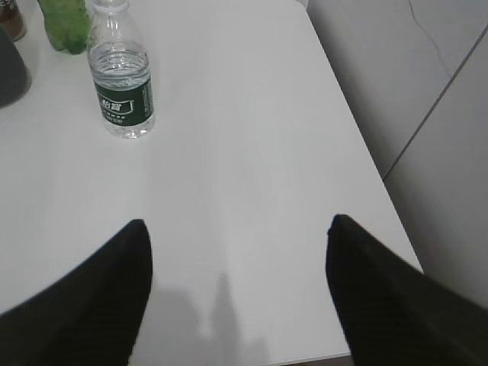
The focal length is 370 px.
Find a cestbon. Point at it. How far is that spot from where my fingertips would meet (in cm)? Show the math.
Where the fingertips would meet: pixel (242, 247), depth: about 12.1 cm
Cestbon: pixel (123, 80), depth: about 38.9 cm
Forward = object depth - fingertip depth = 38.9 - 12.1 = 26.8 cm
Right of the fingertips: about -12.6 cm
Down from the fingertips: about -11.7 cm
Straight-line distance = sqrt(forward^2 + right^2 + down^2) = sqrt(26.8^2 + (-12.6)^2 + (-11.7)^2) = 31.8 cm
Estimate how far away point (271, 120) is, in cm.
48.6
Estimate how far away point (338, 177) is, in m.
0.440
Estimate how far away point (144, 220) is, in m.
0.384
